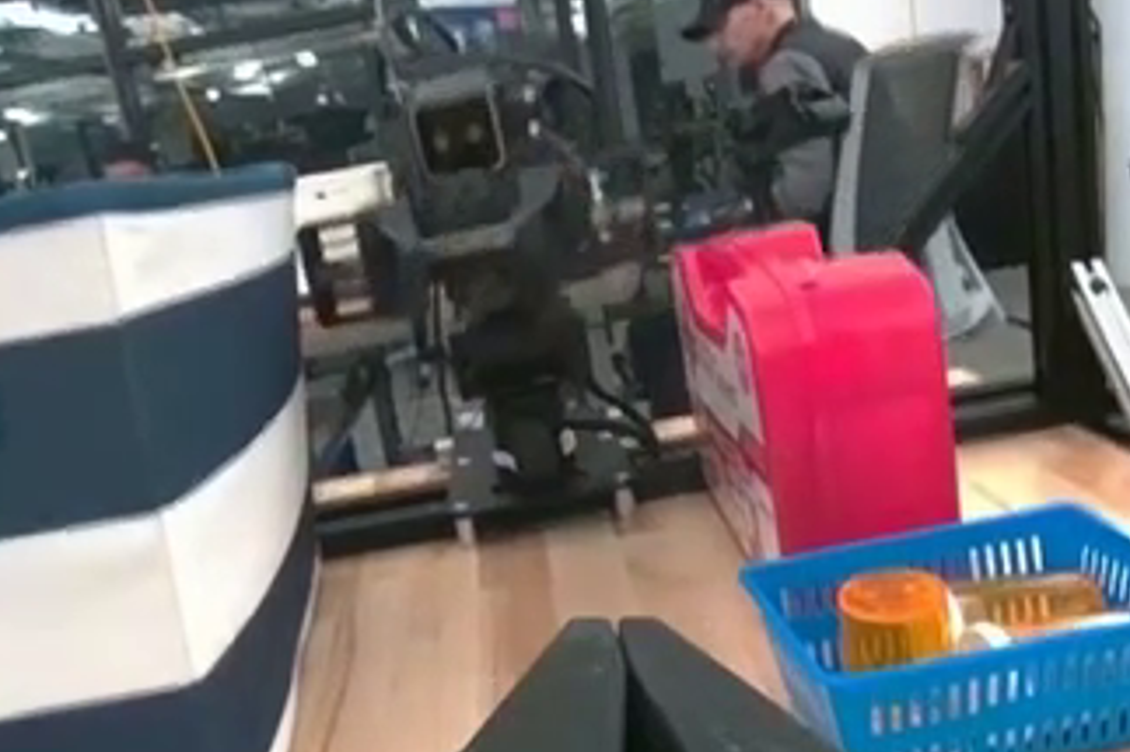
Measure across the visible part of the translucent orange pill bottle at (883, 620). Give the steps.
Actual size: about 4.2 cm
Edge pixels: (842, 623), (957, 615)
Apparent size = sqrt((957 - 842)^2 + (623 - 615)^2) = 115 px
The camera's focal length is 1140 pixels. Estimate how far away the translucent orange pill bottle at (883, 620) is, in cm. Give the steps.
Distance = focal length * actual size / apparent size = 1140 * 4.2 / 115 = 41.6 cm
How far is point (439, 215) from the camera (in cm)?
58.3
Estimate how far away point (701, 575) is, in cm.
63.4
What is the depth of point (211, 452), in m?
0.441
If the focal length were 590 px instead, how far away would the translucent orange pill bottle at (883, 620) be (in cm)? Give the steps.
Distance = focal length * actual size / apparent size = 590 * 4.2 / 115 = 21.5 cm
